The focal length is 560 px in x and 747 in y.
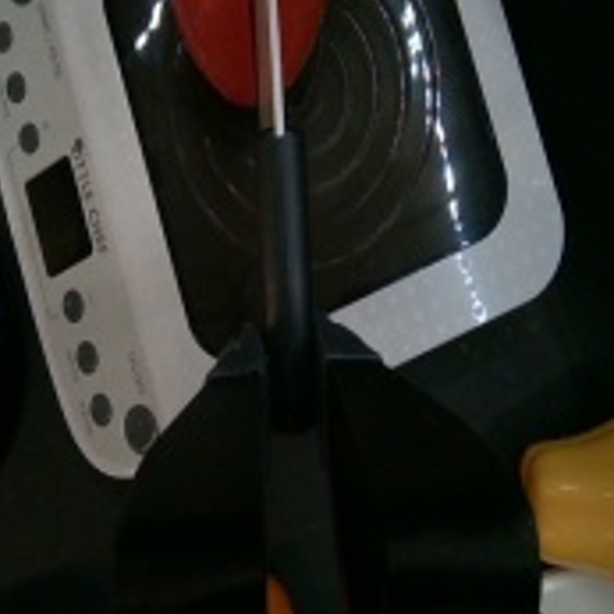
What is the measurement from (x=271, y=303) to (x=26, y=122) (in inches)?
4.68

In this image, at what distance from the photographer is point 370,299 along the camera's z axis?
0.616 ft

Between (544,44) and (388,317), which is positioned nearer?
(388,317)

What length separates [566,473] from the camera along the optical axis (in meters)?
0.197

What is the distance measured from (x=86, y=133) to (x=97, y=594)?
13.0cm

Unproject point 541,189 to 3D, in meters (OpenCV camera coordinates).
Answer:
(0.079, -0.030, 0.193)

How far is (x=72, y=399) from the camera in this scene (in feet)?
0.615

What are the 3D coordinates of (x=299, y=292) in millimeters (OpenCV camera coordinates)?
(-2, -2, 118)

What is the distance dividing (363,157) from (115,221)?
85mm

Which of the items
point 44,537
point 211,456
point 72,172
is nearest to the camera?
point 211,456

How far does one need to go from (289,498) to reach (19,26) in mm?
160

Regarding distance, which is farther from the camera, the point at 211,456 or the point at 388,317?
the point at 388,317

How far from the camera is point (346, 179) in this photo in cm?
19.0

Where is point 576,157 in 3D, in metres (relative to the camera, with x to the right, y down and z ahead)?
(0.105, -0.044, 0.224)

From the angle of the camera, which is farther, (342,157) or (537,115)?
(537,115)

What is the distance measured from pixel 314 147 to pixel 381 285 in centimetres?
4.2

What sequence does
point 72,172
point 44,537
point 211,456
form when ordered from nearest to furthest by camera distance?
point 211,456, point 72,172, point 44,537

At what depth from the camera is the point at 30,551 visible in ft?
0.678

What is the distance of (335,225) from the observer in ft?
0.621

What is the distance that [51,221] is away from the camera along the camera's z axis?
0.606ft

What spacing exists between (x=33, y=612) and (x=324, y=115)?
177 mm

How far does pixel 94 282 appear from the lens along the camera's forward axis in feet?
0.603

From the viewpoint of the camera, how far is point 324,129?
0.190 metres
